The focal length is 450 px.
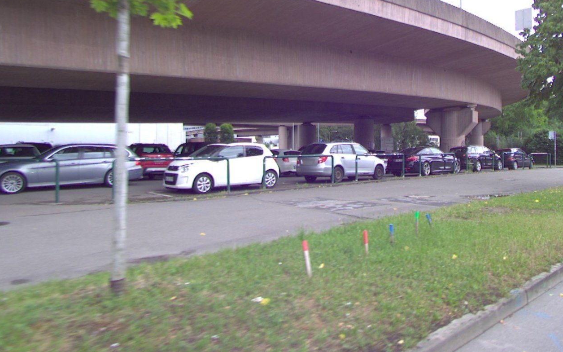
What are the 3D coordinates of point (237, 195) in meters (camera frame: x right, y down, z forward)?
(-1.16, 0.49, 12.47)

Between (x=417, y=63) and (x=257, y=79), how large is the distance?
12.0 meters

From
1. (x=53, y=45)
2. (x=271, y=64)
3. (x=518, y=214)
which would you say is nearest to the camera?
(x=518, y=214)

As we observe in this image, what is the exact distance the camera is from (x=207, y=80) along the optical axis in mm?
17710

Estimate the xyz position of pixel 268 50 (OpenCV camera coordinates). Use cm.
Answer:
(-53, -506, 1853)

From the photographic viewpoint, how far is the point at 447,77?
2850 cm

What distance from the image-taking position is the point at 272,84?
1926cm

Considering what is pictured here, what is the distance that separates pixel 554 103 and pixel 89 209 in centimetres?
1287

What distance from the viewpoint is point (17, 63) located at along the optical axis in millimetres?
13480

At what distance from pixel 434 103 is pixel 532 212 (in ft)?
86.7

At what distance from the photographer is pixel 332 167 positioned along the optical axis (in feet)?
52.1

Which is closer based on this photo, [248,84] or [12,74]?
[12,74]

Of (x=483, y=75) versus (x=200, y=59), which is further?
(x=483, y=75)

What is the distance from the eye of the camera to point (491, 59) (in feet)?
90.5

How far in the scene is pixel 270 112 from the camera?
35.6 meters

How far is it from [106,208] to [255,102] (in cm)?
2203

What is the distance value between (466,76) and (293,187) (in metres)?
22.7

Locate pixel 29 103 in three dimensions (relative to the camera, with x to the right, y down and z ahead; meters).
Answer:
(-12.83, -3.67, 24.24)

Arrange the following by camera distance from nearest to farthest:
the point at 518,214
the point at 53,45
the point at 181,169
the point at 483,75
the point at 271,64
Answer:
the point at 518,214 < the point at 181,169 < the point at 53,45 < the point at 271,64 < the point at 483,75

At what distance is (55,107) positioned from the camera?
26.4 metres

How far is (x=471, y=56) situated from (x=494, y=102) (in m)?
13.7

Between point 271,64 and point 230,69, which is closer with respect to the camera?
point 230,69

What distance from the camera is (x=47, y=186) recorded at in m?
15.5
